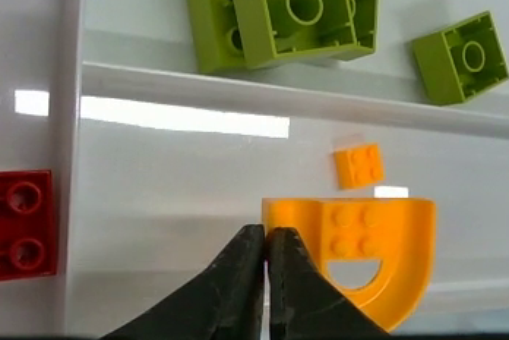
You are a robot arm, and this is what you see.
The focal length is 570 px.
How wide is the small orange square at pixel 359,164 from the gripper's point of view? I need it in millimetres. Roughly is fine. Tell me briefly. Around 18 mm across.
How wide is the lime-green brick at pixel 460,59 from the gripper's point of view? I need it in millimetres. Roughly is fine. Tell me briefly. Around 37 mm across.
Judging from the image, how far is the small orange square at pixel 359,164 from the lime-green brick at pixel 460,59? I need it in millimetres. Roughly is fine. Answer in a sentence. That's roughly 64 mm.
